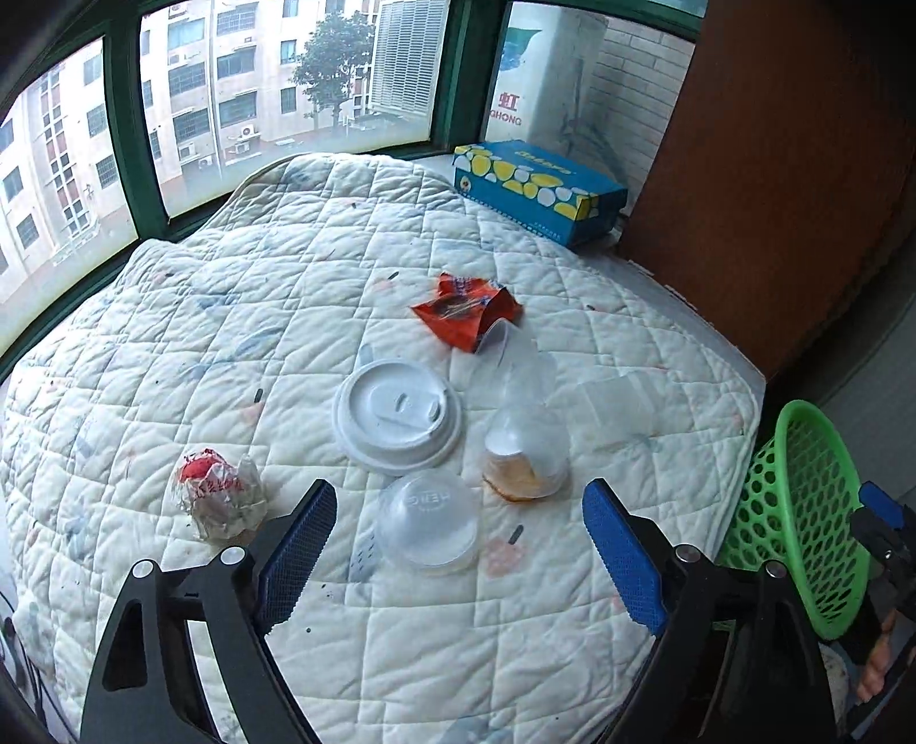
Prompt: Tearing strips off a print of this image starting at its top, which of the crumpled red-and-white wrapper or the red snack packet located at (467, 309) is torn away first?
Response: The red snack packet.

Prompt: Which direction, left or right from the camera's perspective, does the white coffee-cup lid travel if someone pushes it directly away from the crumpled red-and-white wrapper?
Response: Right.

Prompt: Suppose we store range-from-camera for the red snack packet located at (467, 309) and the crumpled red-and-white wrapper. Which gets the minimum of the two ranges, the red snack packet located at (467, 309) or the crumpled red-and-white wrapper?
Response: The crumpled red-and-white wrapper.

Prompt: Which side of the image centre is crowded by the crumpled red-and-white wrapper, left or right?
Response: Left.

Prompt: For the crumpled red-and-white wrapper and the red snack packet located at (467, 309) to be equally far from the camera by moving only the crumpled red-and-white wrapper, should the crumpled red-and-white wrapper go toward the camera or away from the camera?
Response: Away from the camera.

